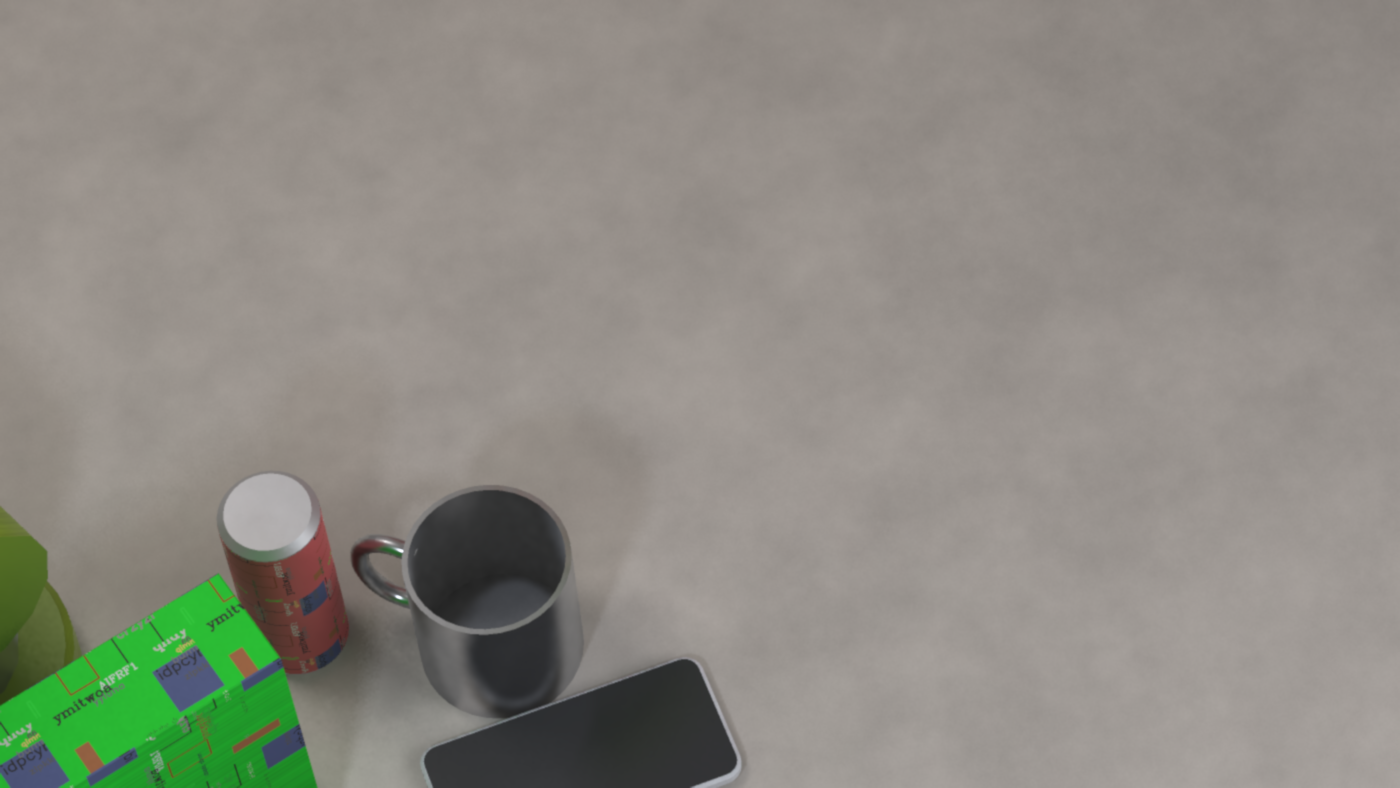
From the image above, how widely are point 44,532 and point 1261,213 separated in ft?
2.305

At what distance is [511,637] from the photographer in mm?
2047

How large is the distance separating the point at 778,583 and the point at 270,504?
0.949 ft

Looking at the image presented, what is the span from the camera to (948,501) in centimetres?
217.8

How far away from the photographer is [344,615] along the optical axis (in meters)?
2.130

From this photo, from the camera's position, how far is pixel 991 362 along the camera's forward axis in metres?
2.222

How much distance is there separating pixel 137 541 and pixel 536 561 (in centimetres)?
22.5

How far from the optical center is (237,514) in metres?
2.038

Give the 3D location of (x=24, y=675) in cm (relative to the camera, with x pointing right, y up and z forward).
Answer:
(-35.5, -14.8, 210.7)

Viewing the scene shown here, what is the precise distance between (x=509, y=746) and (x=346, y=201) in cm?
36.7

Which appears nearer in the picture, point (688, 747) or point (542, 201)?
point (688, 747)

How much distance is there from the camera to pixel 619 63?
233.8 cm

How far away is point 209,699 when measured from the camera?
74.83 inches

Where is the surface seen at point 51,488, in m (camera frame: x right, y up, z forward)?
(-0.357, -0.052, 2.206)

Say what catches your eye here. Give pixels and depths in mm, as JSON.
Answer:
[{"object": "can", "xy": [284, 568], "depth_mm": 2037}, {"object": "mug", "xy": [486, 585], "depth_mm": 2159}]

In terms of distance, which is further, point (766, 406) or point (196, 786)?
point (766, 406)

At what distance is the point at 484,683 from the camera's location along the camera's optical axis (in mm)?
2087
